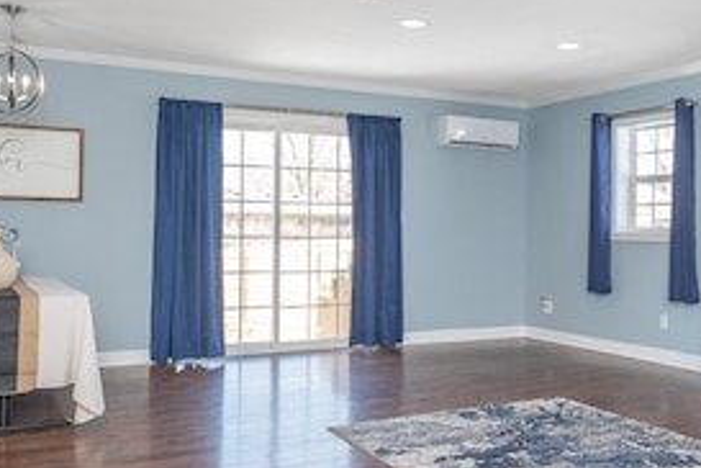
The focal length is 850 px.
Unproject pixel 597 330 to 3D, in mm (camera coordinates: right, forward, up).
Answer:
(2210, 7414, -860)

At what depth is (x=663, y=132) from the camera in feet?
22.8

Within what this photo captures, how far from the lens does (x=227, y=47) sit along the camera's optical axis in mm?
6238

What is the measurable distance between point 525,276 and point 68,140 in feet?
14.3

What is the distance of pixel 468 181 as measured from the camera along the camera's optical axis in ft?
26.5

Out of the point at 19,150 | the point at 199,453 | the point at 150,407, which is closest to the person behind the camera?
the point at 199,453

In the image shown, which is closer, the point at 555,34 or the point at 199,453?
the point at 199,453

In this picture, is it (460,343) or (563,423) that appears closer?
(563,423)

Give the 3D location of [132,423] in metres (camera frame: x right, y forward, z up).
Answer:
(-1.20, 4.89, -1.06)

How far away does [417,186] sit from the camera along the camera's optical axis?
7850 millimetres

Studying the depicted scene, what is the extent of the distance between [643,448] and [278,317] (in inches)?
153

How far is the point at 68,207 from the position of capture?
21.9ft

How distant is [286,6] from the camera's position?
5.01 meters

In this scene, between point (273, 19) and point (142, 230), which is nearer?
point (273, 19)

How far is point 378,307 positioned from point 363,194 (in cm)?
101

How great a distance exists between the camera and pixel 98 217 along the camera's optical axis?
6.76 meters

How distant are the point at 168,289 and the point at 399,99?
2.65m

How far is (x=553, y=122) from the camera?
7.99 m

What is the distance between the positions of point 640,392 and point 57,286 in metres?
3.81

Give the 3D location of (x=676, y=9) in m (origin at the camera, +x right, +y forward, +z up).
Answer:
(1.90, 4.81, 1.31)

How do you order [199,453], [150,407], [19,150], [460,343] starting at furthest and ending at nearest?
1. [460,343]
2. [19,150]
3. [150,407]
4. [199,453]

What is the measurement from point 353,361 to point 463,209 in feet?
6.57

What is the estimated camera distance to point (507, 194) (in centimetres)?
827
